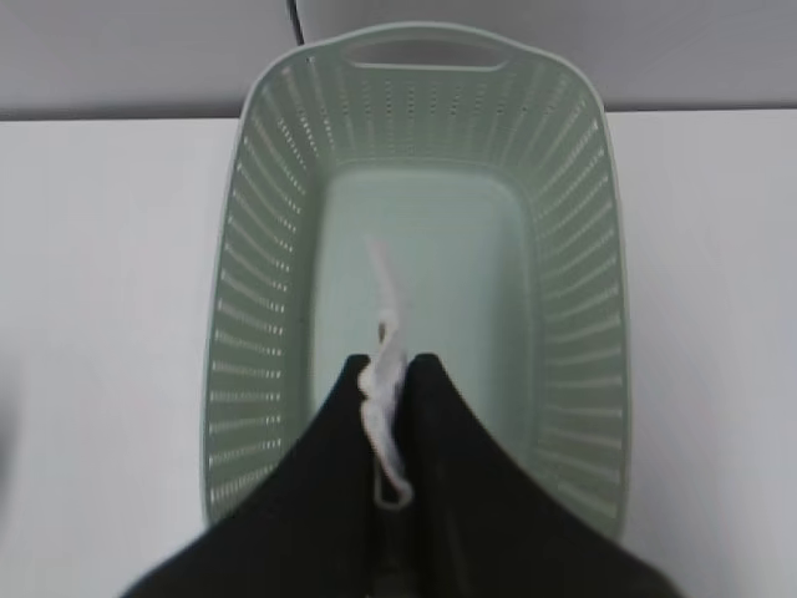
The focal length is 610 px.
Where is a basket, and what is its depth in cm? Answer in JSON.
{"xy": [255, 312], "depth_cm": 27.9}
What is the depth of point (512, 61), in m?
0.26
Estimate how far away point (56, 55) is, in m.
0.29
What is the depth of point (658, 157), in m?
0.33
